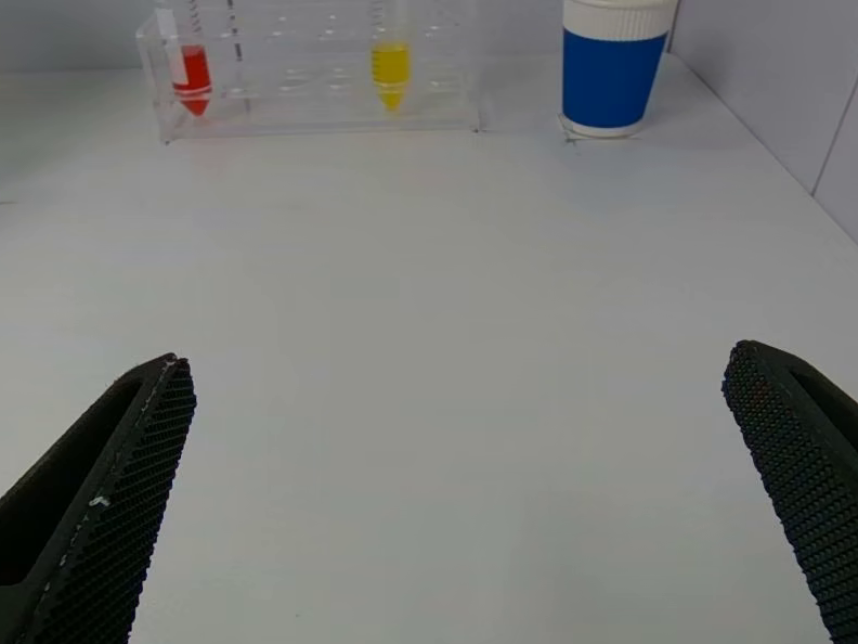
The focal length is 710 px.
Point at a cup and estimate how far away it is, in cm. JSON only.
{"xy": [599, 95], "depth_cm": 47.7}
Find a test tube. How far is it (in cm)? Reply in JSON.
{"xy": [382, 63], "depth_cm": 49.8}
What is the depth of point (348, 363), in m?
0.325
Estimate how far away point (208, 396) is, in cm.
31.1
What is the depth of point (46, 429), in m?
0.297
